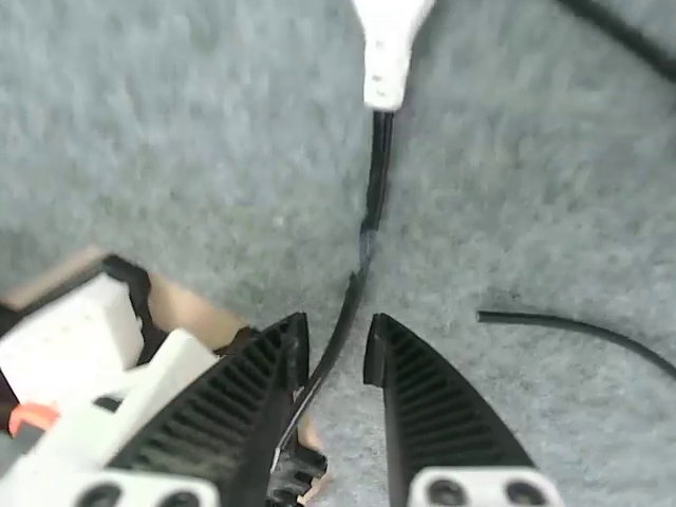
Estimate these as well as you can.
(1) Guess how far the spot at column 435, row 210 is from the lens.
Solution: 0.142m.
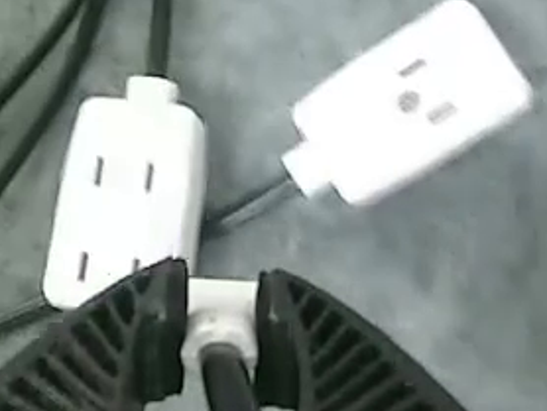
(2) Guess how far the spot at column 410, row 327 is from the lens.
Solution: 0.224m.
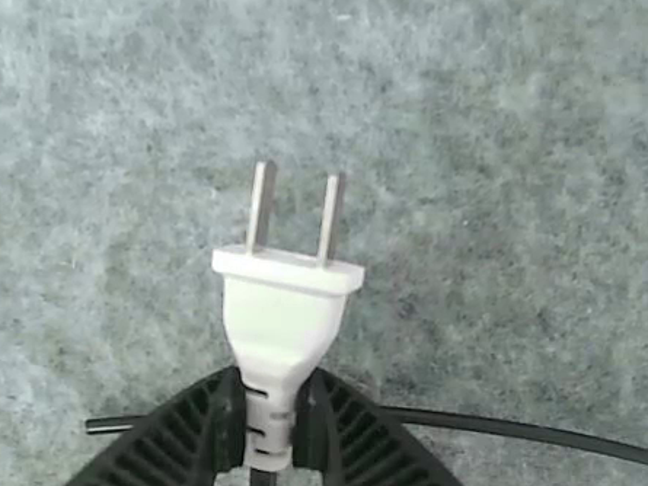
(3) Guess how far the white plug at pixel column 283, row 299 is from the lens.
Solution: 0.111m.
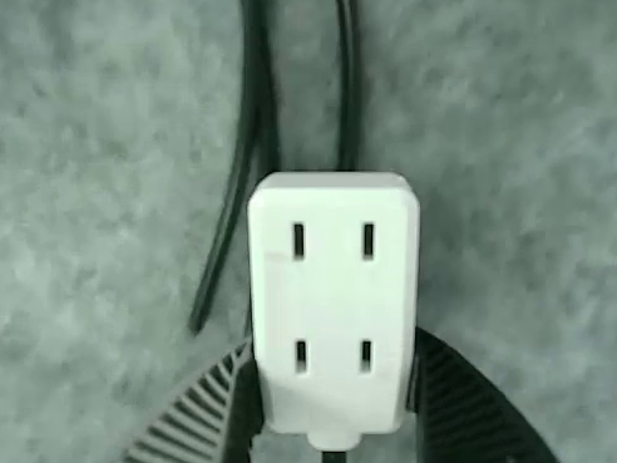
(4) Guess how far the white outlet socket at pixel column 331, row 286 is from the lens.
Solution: 0.098m.
